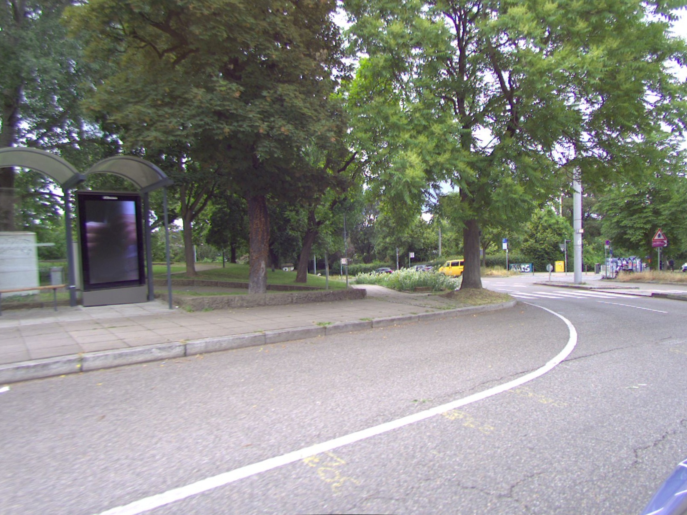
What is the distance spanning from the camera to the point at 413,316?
878 cm

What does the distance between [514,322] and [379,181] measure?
4.12 m

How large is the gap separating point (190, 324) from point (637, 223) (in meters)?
29.4

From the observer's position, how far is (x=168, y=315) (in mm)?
7887

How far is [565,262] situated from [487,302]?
45.8m

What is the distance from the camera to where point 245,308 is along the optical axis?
8.96 meters

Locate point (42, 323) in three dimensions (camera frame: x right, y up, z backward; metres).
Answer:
(-4.80, -1.01, -6.89)

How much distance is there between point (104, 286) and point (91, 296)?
32 cm

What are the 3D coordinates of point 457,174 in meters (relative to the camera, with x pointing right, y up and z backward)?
(2.69, 1.89, -9.97)

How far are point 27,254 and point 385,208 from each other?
60.5 feet

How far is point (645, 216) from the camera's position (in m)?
26.9

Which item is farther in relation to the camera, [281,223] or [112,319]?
[281,223]

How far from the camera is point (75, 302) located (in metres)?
8.85

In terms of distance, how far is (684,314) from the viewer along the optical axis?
1048 cm

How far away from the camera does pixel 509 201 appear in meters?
10.1

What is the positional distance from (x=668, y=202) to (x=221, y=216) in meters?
26.4

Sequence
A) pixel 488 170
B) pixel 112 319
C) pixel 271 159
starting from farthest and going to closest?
pixel 488 170, pixel 271 159, pixel 112 319

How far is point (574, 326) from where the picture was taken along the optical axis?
27.6 feet

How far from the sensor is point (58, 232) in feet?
28.4

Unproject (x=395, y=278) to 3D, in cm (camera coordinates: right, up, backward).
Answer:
(308, -122, -2530)

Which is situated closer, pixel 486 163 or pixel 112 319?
pixel 112 319

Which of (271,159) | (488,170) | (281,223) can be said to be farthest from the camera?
(281,223)

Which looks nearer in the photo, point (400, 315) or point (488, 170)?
point (400, 315)
